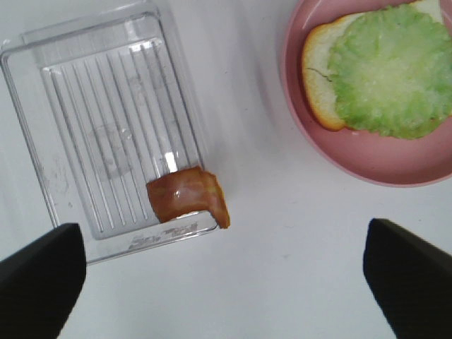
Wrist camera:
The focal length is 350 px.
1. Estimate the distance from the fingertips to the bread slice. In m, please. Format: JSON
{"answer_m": 0.247}
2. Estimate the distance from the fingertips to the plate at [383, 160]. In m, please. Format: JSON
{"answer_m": 0.257}
